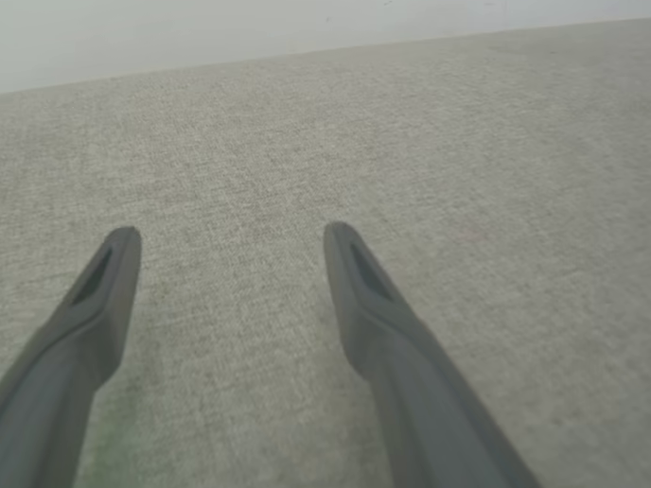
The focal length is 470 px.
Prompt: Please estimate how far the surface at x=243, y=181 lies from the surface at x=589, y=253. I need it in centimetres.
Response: 11.6 cm

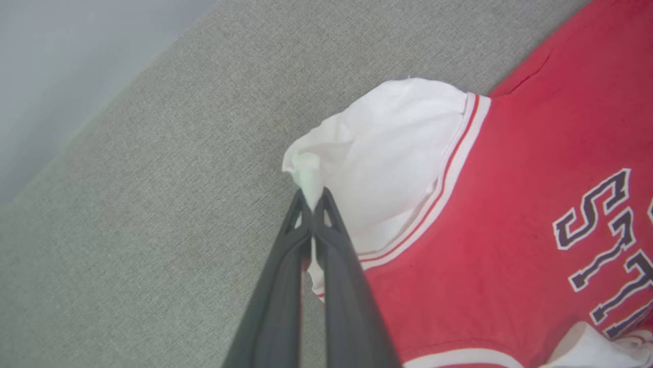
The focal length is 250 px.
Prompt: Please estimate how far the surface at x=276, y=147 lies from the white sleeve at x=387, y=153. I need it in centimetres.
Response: 7.9 cm

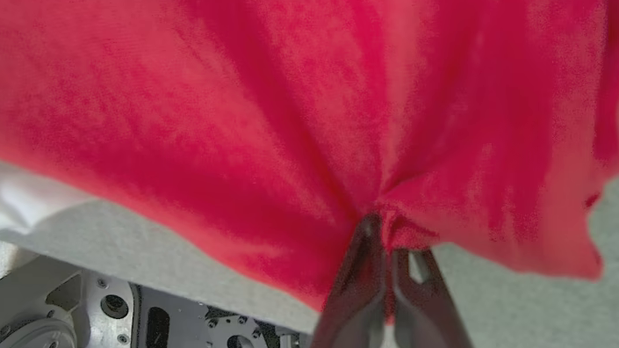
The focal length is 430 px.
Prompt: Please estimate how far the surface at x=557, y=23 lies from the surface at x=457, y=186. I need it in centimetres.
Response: 3.6 cm

